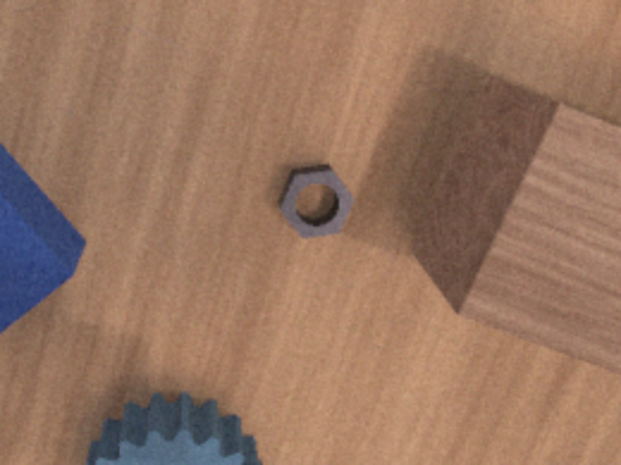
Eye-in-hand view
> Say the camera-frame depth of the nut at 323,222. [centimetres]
Looks like 25.4 cm.
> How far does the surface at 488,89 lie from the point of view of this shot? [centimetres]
Depth: 25.3 cm.
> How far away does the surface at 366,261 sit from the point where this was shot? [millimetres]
The surface at 366,261 sits about 265 mm away.
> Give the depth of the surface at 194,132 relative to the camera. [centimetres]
That's 25.2 cm.
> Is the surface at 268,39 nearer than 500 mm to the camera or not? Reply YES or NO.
YES.
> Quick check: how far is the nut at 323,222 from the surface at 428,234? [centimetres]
It comes to 2.6 cm.
